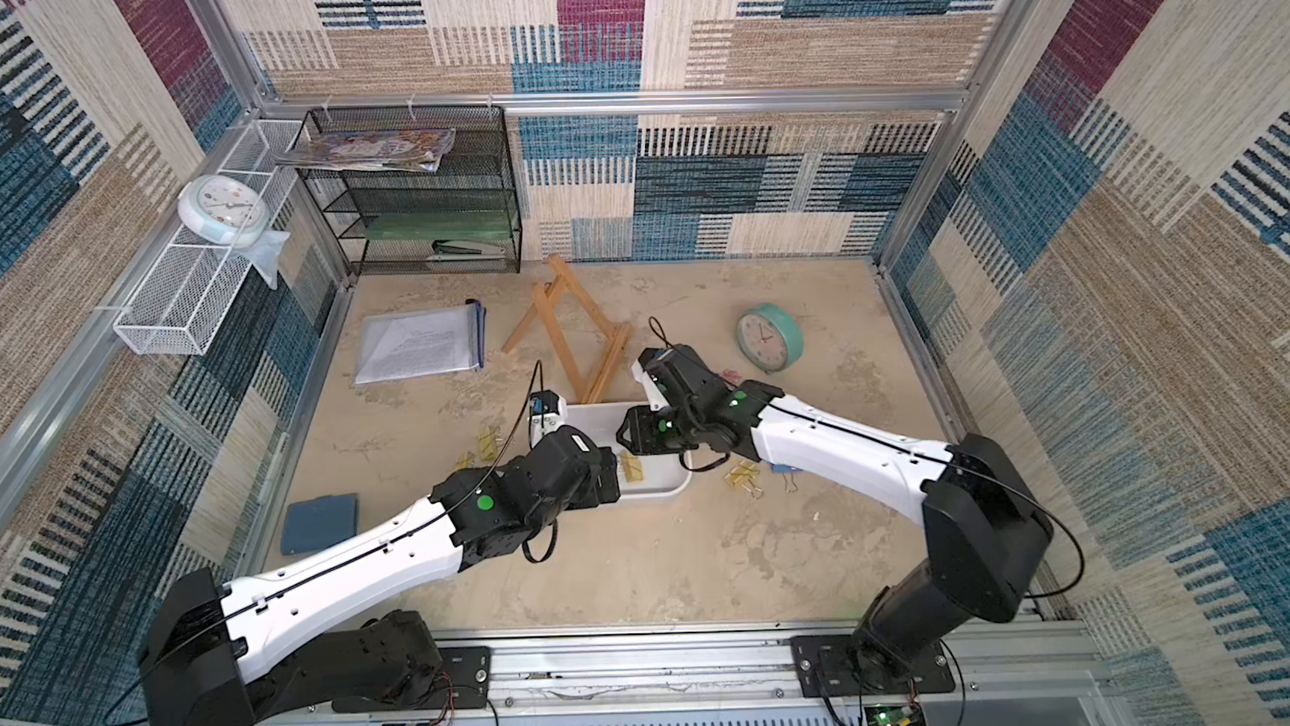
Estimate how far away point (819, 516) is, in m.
0.882
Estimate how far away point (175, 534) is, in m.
0.767
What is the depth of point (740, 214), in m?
1.179
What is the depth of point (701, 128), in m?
1.028
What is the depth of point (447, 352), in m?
1.077
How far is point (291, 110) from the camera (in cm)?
93.4
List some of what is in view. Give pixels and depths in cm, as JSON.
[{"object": "magazine on shelf top", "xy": [412, 149], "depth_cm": 88.5}, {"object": "black stapler on shelf", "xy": [443, 250], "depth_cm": 113.1}, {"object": "black mesh shelf rack", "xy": [385, 220], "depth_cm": 111.6}, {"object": "white wire mesh basket", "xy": [231, 211], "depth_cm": 76.8}, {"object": "wooden easel stand", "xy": [544, 295], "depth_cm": 87.4}]
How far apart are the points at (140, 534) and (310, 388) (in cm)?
40.9
